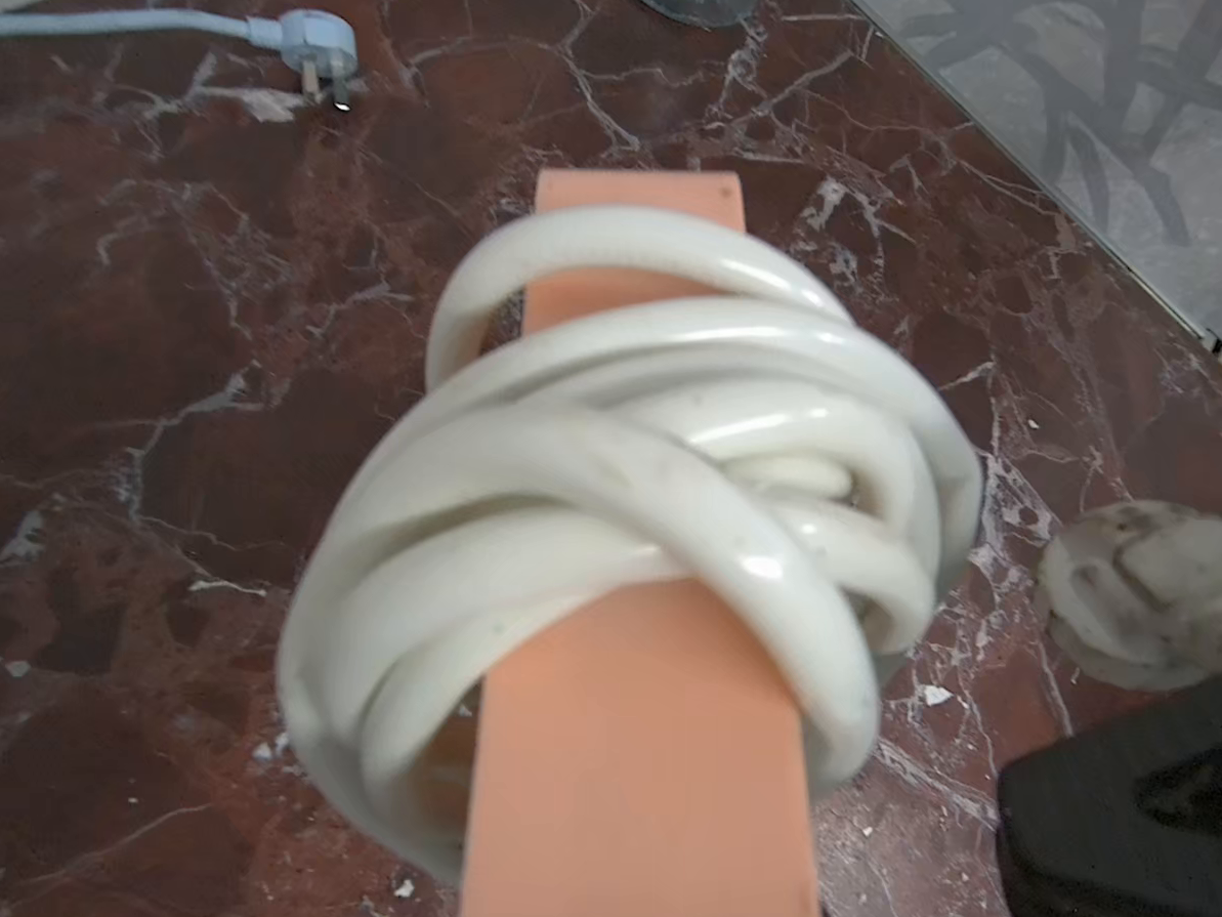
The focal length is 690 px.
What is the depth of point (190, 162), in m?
0.340
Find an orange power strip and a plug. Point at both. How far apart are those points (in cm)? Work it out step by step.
Orange power strip: pixel (634, 800), depth ~ 6.0 cm
Plug: pixel (306, 47), depth ~ 35.0 cm
Gap across the image ~ 29.8 cm
Depth gap = 35.0 - 6.0 = 29.0 cm
Distance = sqrt(gap across the image**2 + depth gap**2) = sqrt(29.8**2 + 29.0**2) = 41.6 cm
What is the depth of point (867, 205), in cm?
48.1
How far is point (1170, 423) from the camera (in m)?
0.498
